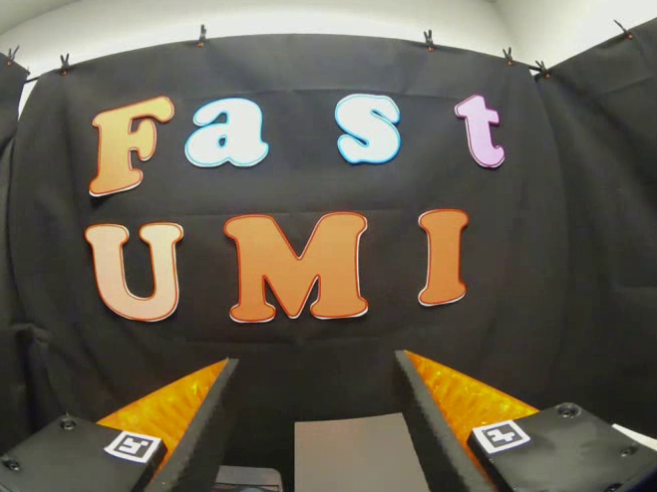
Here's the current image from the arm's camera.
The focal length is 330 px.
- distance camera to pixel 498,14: 48 inches
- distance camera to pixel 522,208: 40 inches
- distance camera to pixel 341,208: 36 inches
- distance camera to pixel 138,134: 34 inches
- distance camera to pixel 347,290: 35 inches
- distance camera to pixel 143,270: 33 inches
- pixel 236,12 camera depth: 39 inches
